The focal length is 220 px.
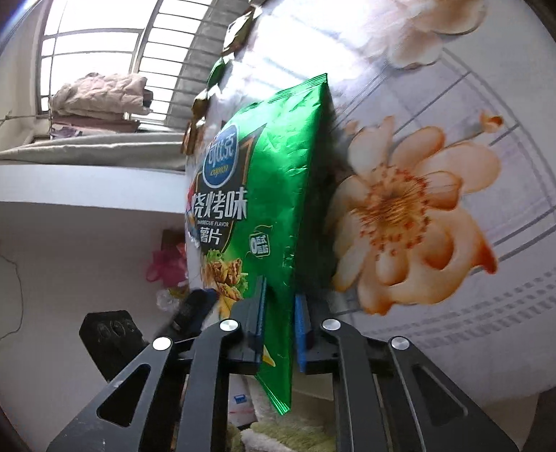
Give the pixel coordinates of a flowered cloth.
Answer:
[439,223]

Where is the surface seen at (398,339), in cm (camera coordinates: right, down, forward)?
(4.2, 3.9, 6.1)

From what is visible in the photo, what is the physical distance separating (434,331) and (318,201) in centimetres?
9.5

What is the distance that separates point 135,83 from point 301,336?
1.587m

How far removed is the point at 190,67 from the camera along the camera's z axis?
1546 millimetres

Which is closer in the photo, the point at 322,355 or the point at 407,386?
the point at 407,386

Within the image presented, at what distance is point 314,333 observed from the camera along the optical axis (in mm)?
74

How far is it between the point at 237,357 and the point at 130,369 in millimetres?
38

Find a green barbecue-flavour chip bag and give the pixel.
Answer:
[270, 194]

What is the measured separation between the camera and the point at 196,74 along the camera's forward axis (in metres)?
1.632

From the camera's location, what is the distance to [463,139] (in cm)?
6.0

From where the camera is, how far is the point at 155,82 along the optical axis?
1515mm

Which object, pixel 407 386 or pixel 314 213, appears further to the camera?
pixel 314 213

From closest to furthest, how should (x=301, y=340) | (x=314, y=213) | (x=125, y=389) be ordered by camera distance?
1. (x=125, y=389)
2. (x=301, y=340)
3. (x=314, y=213)

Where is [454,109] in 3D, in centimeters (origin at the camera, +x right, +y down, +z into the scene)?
(7.4, -5.0, 6.1)

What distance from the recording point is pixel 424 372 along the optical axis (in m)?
0.046

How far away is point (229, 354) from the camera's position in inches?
2.57

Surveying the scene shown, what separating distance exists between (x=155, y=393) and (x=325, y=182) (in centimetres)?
13.1

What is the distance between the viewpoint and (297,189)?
10.6 centimetres
